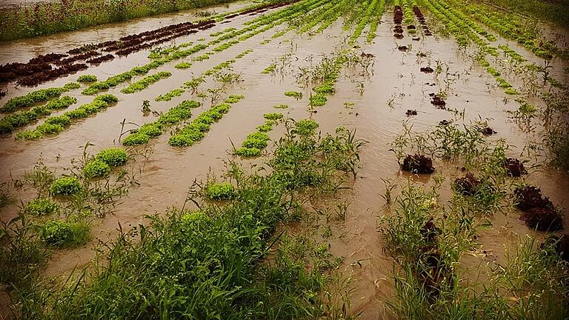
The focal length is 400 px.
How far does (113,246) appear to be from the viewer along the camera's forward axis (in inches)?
191

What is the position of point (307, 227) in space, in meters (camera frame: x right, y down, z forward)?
(0.33, 0.99, 5.78)

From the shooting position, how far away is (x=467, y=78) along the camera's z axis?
1234 centimetres

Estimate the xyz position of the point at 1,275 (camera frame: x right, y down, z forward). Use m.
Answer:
(-3.21, 1.31, 4.49)

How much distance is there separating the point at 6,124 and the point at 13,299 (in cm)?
550

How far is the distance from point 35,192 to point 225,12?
22.5m

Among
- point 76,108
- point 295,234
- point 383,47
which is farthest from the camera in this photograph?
point 383,47

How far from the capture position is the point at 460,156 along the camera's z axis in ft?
25.5

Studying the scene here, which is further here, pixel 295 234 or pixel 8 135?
pixel 8 135

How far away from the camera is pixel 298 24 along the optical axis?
21750 mm

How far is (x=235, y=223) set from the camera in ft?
16.7

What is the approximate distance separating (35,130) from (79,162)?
74.7 inches

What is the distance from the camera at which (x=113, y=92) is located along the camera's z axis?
36.0 ft

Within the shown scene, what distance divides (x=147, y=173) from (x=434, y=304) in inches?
200

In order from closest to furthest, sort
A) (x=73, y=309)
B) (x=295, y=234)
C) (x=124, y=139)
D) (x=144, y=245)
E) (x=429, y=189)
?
(x=73, y=309) < (x=144, y=245) < (x=295, y=234) < (x=429, y=189) < (x=124, y=139)

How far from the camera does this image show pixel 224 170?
7.25 metres

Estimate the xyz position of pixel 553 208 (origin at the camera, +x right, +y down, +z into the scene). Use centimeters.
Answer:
(411, 74, 607)

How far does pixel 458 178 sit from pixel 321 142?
2716mm

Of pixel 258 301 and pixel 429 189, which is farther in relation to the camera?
pixel 429 189

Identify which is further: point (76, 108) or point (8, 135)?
point (76, 108)

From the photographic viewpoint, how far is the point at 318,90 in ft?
37.1

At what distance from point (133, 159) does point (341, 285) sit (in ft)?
15.6

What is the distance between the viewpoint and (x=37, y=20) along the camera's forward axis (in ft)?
57.9
